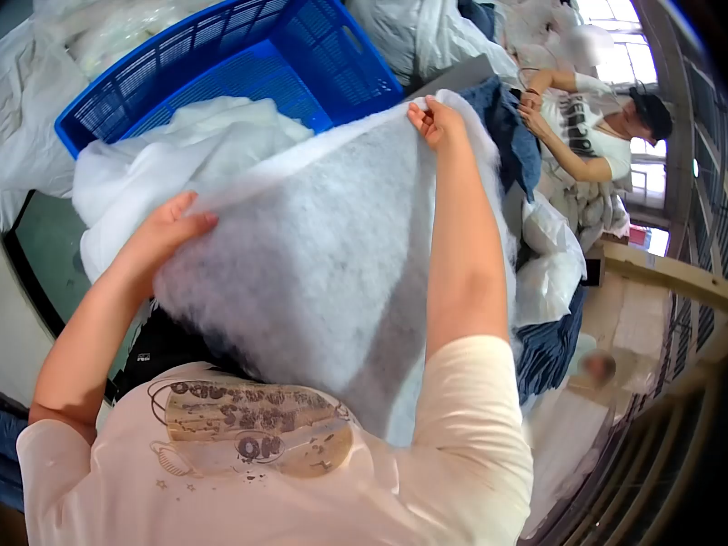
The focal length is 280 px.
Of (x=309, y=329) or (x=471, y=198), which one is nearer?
(x=309, y=329)

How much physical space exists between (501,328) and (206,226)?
0.332 meters

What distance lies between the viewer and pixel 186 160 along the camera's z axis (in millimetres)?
534

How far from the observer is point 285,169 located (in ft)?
0.949

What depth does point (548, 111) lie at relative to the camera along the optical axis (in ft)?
2.595

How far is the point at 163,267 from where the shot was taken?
21.4cm

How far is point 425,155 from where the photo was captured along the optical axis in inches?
18.37

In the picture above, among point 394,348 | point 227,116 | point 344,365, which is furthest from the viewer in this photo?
point 227,116

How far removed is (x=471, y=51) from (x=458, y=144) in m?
0.877

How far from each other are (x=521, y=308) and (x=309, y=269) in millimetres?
916

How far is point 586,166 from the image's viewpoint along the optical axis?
2.424 ft

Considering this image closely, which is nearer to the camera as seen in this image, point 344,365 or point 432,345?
point 432,345

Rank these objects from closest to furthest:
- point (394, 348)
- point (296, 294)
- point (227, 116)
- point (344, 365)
point (296, 294) < point (344, 365) < point (394, 348) < point (227, 116)

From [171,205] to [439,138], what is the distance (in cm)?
38.2

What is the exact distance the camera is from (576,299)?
100.6 centimetres

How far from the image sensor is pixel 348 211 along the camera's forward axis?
0.340 metres

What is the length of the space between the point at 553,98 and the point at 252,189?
4.033 ft

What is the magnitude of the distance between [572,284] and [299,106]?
1.425 meters

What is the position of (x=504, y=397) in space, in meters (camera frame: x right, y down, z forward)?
(0.131, 0.112, 0.213)

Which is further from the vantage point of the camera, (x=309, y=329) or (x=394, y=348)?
(x=394, y=348)

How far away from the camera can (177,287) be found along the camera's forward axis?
0.218 meters

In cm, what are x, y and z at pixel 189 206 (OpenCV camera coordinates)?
(-18.5, -7.4, 25.0)

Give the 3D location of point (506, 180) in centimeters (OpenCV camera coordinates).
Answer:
(53.0, -33.7, 88.8)
